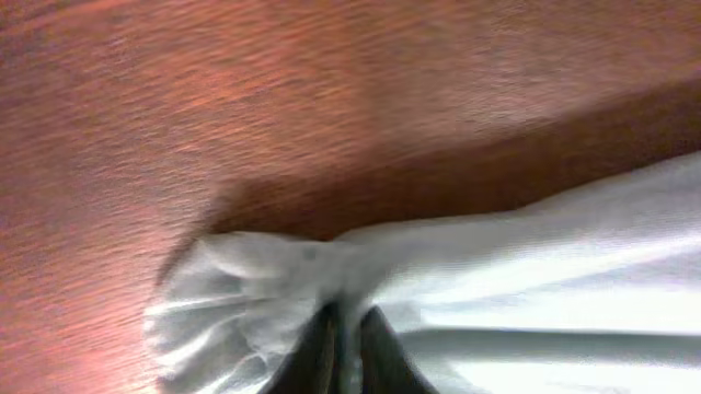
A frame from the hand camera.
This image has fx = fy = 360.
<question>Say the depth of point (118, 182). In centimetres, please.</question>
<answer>9.1 cm</answer>
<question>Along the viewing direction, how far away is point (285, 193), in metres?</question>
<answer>0.097 m</answer>
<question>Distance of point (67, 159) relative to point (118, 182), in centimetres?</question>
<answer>1.2 cm</answer>
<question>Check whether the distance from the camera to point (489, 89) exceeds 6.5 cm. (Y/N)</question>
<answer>Y</answer>
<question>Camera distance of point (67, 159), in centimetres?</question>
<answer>8.7 cm</answer>
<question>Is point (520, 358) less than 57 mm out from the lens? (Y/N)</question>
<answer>N</answer>
